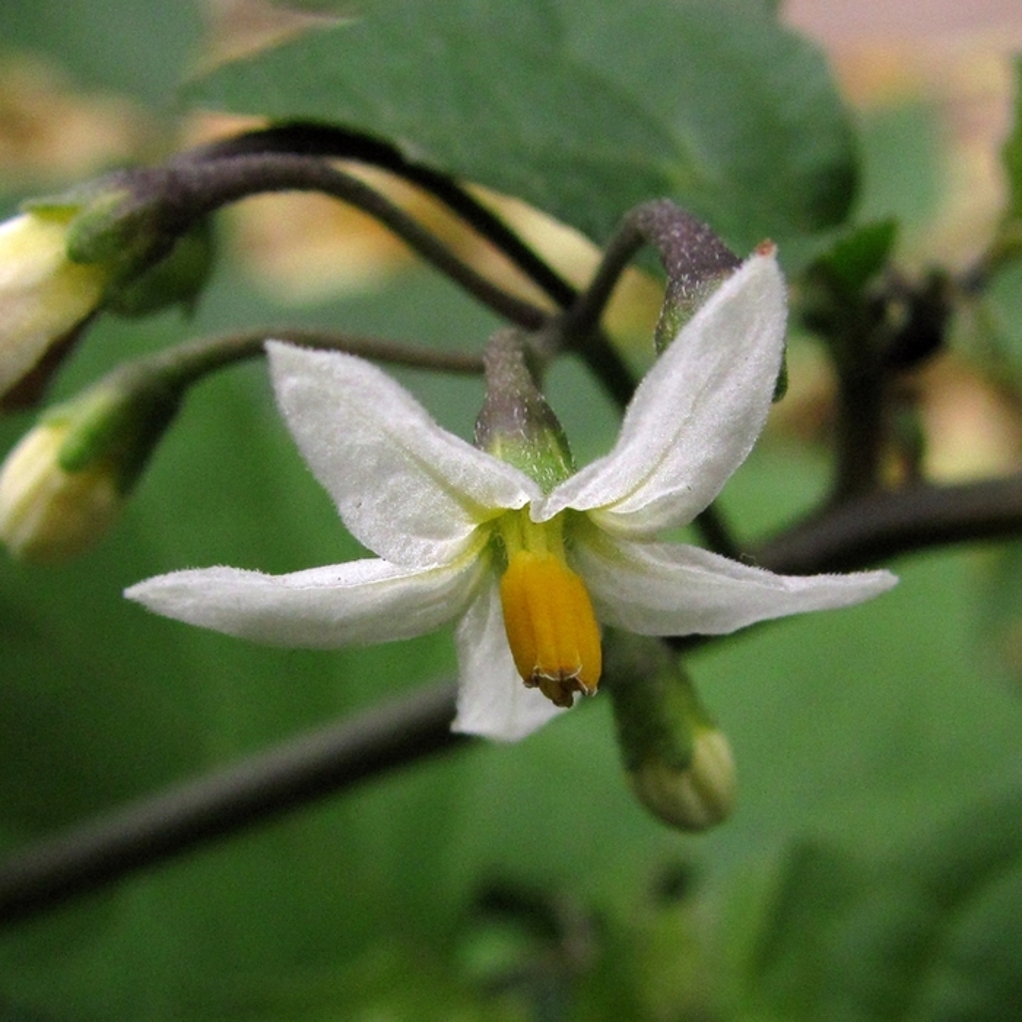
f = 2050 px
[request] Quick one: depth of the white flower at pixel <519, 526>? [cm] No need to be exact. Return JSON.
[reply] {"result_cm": 3}
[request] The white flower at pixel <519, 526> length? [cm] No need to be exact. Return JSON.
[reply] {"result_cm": 1}
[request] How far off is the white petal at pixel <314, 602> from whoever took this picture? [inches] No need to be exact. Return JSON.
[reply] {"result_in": 1}
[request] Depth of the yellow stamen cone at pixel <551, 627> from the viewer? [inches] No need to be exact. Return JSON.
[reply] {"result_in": 1}
